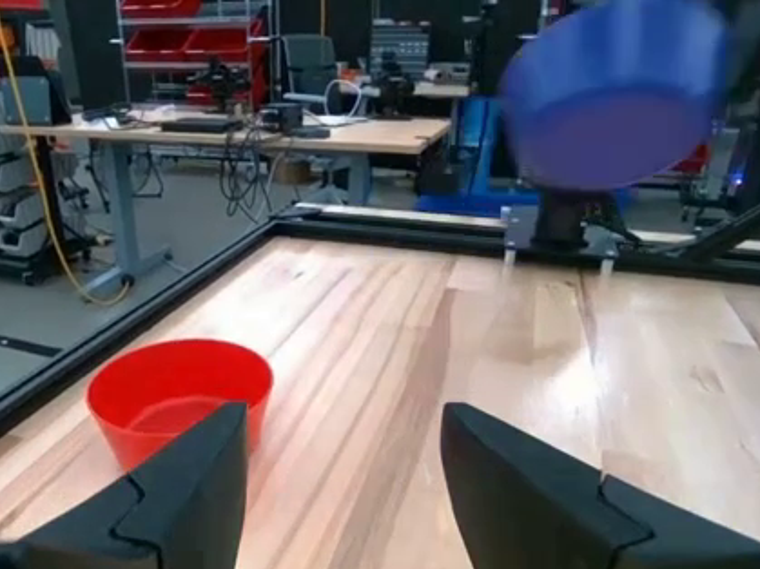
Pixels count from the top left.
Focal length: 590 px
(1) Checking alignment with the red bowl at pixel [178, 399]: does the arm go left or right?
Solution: Left
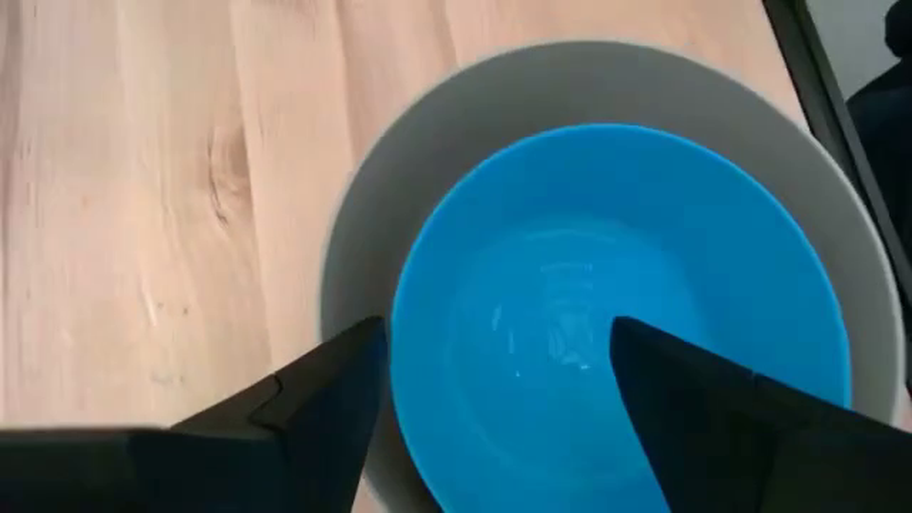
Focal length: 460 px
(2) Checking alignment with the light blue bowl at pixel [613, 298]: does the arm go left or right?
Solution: Right
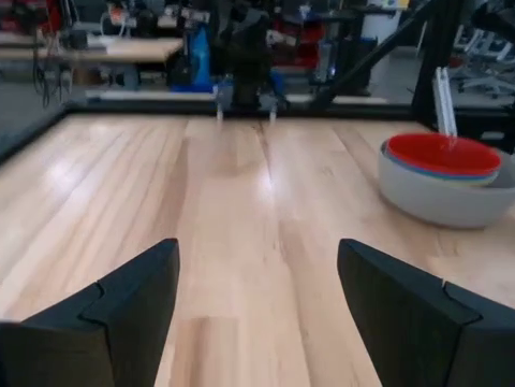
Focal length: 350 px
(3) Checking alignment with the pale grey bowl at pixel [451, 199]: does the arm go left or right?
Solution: Right
